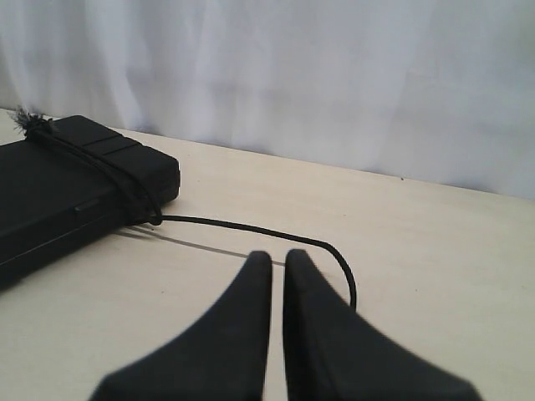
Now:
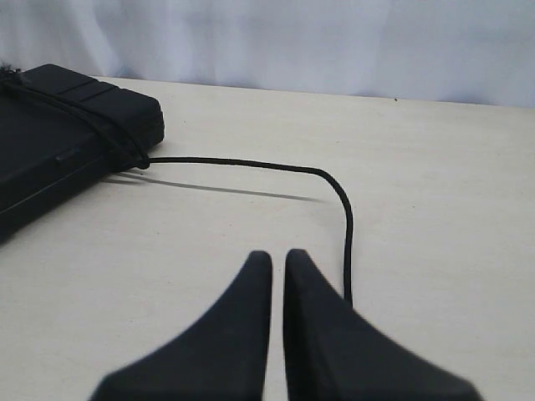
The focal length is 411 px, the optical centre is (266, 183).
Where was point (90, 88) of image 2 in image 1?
[115, 142]
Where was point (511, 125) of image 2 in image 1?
[513, 215]
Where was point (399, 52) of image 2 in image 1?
[408, 135]
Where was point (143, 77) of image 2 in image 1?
[163, 134]
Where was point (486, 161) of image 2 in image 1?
[489, 250]
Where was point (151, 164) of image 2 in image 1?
[164, 221]
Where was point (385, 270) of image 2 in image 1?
hidden
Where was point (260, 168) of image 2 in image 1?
[268, 235]
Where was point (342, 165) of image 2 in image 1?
[348, 240]
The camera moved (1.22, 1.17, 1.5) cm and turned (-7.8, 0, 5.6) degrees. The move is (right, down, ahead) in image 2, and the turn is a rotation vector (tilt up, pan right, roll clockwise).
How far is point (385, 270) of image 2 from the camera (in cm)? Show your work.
Match in image 1: hidden, so can't triangulate
Depth ≈ 37.6 cm
